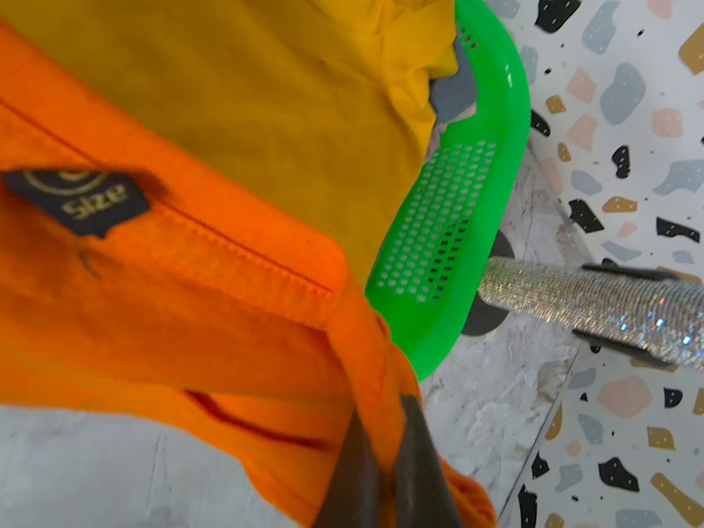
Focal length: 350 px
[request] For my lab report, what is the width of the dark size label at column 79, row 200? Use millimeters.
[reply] 12 millimeters
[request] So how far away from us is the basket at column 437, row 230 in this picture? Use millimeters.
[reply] 280 millimeters
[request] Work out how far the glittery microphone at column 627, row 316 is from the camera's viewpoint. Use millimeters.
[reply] 185 millimeters
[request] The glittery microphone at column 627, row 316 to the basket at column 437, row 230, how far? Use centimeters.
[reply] 13.5 centimeters
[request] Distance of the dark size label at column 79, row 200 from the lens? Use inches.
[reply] 2.8 inches
